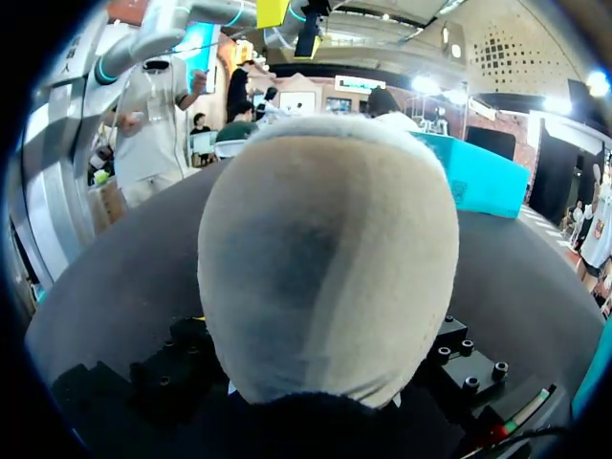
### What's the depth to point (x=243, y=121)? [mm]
1525 millimetres

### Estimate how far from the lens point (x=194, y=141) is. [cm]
216.4 centimetres

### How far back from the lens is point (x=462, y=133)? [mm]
3588 millimetres

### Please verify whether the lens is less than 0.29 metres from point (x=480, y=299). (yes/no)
yes

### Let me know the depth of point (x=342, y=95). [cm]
480.5 centimetres

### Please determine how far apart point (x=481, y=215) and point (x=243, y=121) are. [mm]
1865 millimetres

